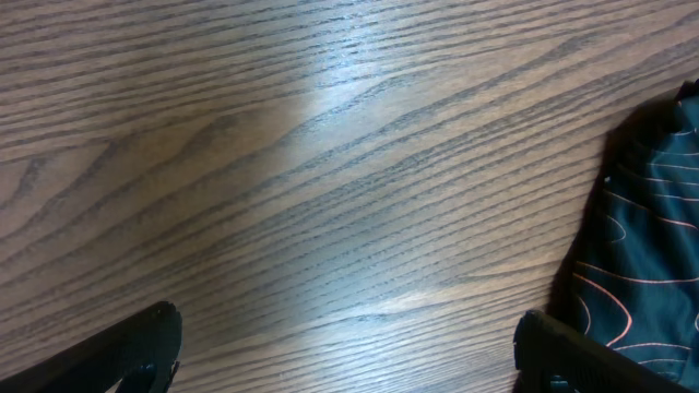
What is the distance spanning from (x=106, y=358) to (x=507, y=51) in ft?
0.643

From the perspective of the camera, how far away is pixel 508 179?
197 mm

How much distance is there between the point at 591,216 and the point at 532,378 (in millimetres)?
166

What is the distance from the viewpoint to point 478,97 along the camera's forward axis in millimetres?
181

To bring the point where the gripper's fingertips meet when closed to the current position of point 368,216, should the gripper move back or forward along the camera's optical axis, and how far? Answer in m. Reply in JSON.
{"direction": "forward", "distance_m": 0.094}

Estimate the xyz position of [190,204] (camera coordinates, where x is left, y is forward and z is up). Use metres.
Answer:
(0.077, 0.171, -0.003)

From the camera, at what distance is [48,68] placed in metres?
0.146

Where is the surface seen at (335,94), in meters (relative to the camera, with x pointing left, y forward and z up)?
(0.007, 0.168, 0.049)

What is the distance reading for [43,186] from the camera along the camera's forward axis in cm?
15.8

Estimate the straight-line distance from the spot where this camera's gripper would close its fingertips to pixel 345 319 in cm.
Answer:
11.6

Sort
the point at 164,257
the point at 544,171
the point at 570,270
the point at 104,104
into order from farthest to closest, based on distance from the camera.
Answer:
the point at 570,270, the point at 544,171, the point at 164,257, the point at 104,104

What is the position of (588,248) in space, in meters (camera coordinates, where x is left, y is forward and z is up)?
(-0.146, 0.216, -0.031)

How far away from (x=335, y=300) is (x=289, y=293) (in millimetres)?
26

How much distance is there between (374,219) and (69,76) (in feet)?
0.497

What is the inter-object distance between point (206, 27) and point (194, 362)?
0.173m

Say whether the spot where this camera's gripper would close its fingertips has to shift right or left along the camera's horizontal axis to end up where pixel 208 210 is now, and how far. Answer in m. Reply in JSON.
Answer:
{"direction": "left", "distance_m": 0.069}

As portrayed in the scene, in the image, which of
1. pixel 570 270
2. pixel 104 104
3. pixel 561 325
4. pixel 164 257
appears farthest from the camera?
pixel 570 270

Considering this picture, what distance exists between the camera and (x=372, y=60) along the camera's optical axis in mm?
167

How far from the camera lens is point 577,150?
0.199 m

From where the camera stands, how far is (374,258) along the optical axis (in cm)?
19.7

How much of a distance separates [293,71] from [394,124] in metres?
0.055

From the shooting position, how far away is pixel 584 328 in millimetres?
218

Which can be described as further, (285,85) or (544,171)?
(544,171)

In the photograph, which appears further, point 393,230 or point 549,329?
point 393,230

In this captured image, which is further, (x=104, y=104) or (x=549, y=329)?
(x=104, y=104)

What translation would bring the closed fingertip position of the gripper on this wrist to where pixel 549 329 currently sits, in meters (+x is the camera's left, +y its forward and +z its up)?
(-0.047, -0.014, 0.003)

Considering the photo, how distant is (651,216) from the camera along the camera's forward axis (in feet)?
0.684
